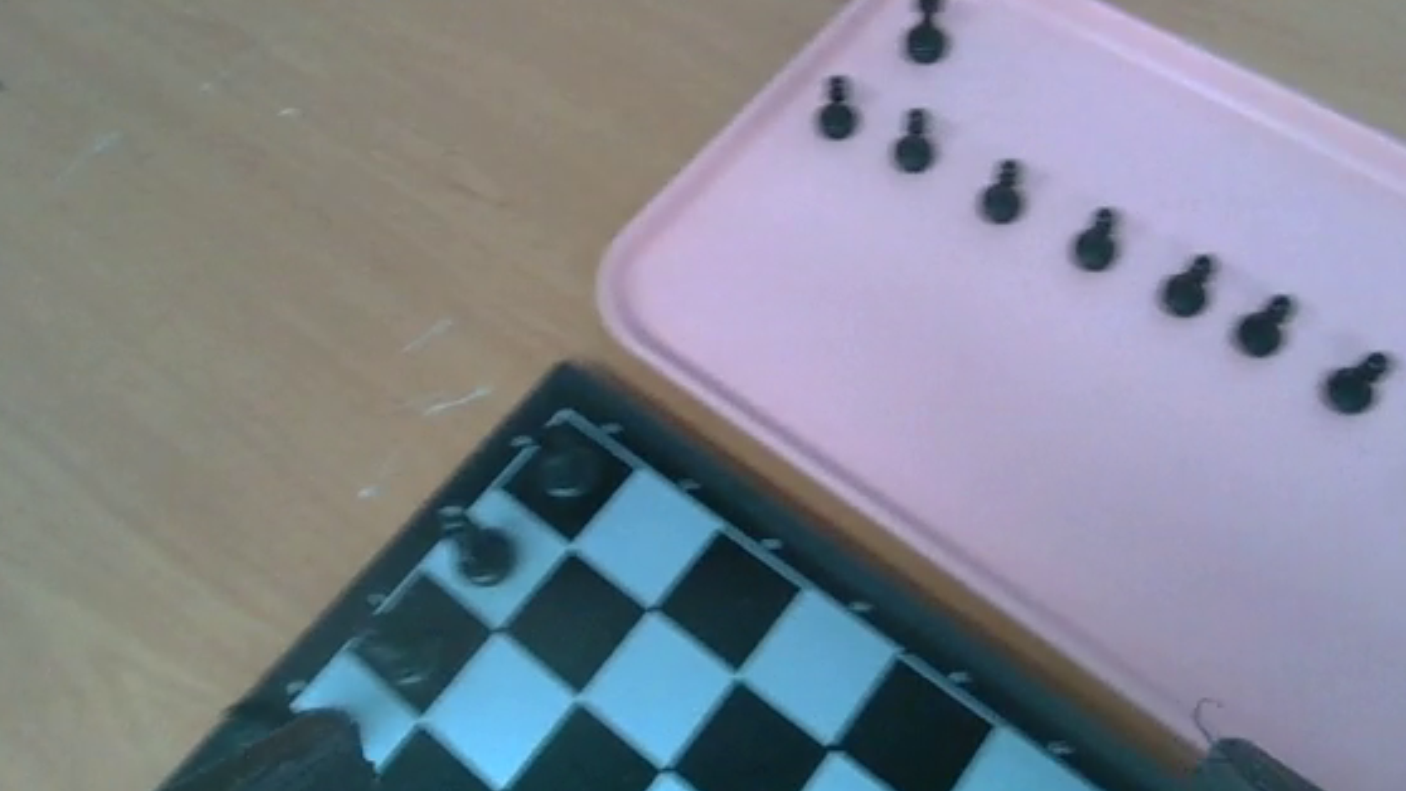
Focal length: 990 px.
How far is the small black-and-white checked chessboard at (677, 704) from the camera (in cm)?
27.5
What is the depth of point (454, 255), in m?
0.359
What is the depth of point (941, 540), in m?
0.300
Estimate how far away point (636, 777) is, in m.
0.264
